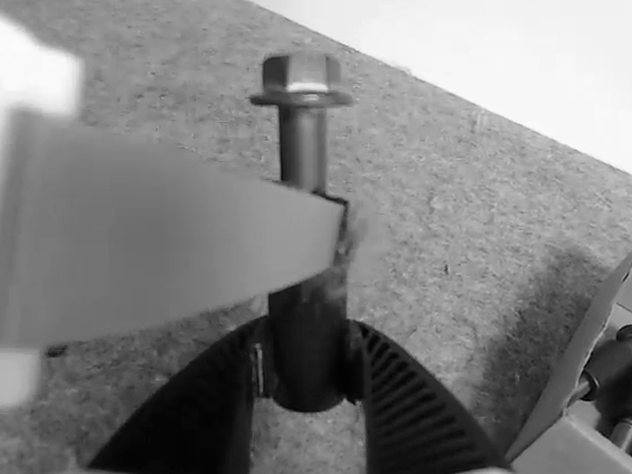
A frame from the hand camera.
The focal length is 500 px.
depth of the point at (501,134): 17 inches
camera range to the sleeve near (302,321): 4 inches
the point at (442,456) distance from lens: 3 inches
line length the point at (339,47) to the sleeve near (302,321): 17 inches
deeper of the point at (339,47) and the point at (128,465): the point at (339,47)
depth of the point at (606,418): 9 inches
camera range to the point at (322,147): 4 inches
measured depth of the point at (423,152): 15 inches
